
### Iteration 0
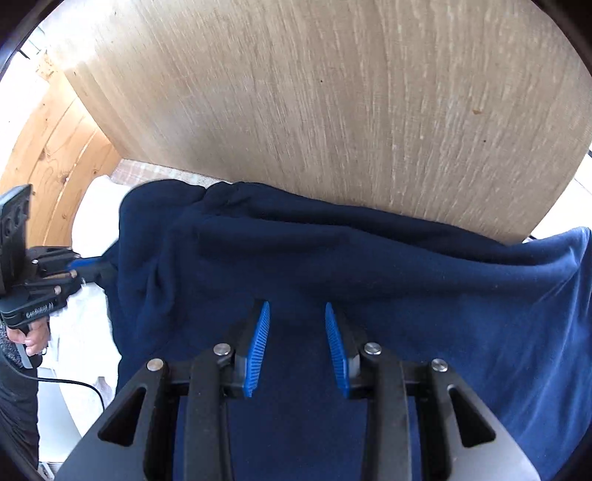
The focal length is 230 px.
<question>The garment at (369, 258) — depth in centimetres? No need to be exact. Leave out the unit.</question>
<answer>12</answer>
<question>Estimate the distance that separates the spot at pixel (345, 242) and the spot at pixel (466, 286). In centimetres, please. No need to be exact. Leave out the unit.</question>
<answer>8</answer>

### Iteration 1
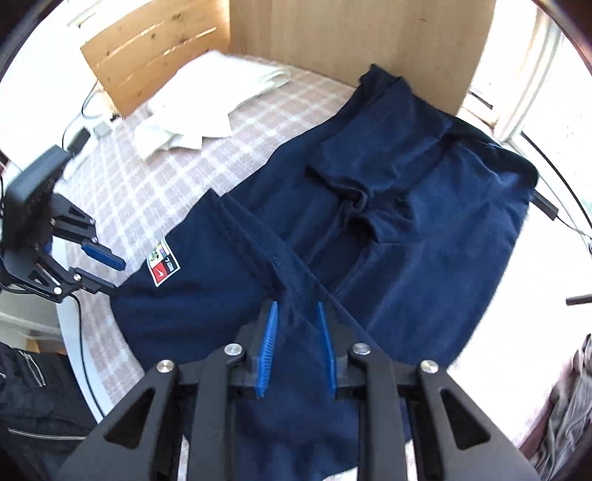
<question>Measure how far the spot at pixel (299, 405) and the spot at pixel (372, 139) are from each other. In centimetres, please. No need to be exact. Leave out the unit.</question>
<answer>26</answer>
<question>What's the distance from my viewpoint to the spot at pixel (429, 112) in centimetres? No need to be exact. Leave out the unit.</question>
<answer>22</answer>
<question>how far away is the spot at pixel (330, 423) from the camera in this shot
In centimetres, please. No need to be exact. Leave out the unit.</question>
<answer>14</answer>
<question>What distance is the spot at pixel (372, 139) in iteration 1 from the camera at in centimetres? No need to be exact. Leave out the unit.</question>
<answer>22</answer>
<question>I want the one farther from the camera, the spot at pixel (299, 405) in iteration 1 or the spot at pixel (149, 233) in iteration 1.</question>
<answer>spot at pixel (149, 233) in iteration 1</answer>
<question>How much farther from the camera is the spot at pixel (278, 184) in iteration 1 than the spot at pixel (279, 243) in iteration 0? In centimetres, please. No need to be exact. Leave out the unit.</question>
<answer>8</answer>
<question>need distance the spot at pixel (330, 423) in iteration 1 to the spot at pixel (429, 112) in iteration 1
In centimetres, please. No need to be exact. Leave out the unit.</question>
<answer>35</answer>
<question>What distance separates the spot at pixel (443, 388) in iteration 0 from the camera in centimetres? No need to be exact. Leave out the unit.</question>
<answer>5</answer>
